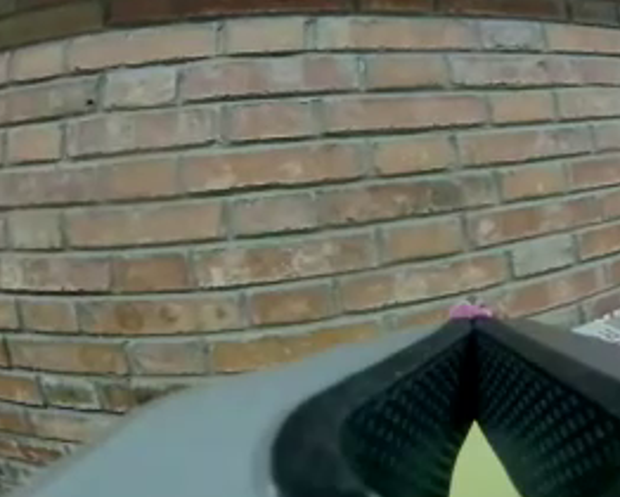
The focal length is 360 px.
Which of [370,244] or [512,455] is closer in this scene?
[512,455]

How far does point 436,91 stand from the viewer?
431mm

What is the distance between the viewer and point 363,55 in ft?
1.418

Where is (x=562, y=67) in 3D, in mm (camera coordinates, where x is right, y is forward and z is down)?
(376, 405, -273)

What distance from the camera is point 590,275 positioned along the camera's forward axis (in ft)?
1.506

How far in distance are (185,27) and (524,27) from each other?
1.638 ft

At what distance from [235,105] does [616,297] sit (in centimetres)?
66.2

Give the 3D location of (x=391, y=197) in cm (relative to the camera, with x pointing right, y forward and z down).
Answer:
(10.4, 46.0, -6.5)

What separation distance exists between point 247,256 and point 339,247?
11.8 cm

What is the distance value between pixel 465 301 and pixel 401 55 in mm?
359

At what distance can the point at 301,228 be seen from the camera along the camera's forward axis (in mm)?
476

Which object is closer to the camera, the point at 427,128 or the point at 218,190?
the point at 427,128

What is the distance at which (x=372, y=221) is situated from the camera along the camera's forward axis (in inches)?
18.40

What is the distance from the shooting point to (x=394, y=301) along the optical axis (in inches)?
19.04

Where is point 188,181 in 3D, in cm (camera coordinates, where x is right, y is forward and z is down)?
(-15.8, 47.9, -8.0)

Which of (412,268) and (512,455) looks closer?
(512,455)

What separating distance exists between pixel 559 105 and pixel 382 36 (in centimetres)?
29.7

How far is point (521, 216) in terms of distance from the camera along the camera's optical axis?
45.1 centimetres

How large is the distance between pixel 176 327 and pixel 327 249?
0.229 m

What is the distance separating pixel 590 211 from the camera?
44.1 cm

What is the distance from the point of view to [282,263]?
1.594 feet
